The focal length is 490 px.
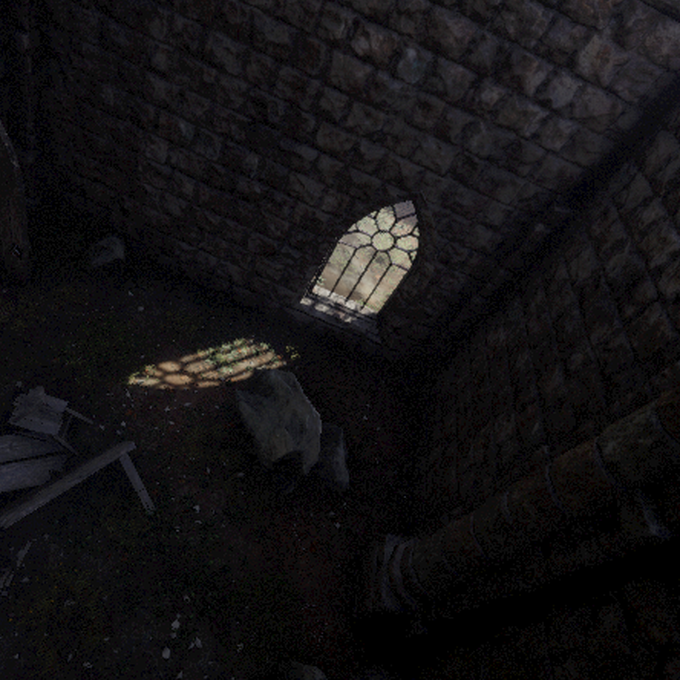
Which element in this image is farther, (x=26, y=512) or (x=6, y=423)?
(x=6, y=423)

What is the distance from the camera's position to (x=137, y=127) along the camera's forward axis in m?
7.67

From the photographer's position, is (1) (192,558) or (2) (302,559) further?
(2) (302,559)

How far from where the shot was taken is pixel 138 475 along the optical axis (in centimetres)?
688

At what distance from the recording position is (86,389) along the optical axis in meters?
7.48

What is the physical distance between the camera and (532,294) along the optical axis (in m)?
7.99

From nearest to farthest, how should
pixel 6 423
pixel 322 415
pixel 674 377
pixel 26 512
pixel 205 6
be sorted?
1. pixel 674 377
2. pixel 26 512
3. pixel 205 6
4. pixel 6 423
5. pixel 322 415

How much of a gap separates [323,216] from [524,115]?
331 centimetres

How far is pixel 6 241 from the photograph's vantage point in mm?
7413

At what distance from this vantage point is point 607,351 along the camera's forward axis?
599 centimetres

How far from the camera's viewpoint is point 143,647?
19.6ft

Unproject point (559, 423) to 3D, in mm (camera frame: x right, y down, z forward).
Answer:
(2621, 997, 6250)

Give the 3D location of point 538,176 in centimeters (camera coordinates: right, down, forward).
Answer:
(293, -246, 758)

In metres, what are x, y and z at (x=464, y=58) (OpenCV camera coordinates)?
(1.62, -3.72, 6.54)

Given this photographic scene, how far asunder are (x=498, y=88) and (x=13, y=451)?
824cm

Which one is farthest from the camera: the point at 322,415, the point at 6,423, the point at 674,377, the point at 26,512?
the point at 322,415

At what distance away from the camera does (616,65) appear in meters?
6.48

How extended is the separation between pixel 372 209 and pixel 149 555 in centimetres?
624

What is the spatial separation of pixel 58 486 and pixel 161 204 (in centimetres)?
510

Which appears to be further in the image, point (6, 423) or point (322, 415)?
point (322, 415)

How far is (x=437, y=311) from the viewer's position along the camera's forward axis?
964 centimetres

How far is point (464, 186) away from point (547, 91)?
5.31 ft

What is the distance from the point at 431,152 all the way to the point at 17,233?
6.51m
